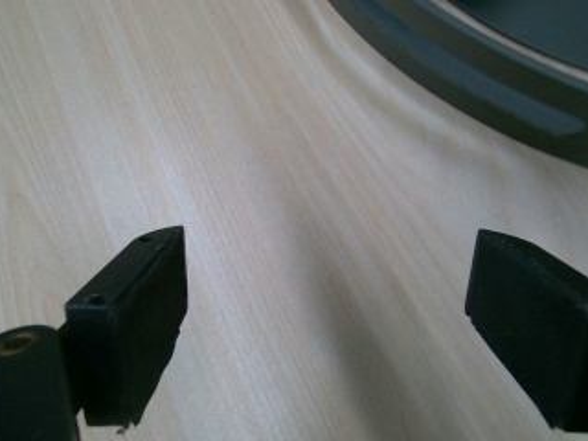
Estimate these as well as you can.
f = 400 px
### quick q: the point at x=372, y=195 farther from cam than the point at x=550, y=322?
Yes

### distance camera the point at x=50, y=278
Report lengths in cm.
17.0

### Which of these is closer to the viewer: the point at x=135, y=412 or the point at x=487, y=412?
point at x=135, y=412

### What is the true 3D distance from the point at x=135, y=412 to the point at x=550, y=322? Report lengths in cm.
7.5

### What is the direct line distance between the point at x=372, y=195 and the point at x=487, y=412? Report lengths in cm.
8.5

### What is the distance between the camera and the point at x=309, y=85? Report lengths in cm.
16.6

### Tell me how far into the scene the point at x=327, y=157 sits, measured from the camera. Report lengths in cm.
16.0

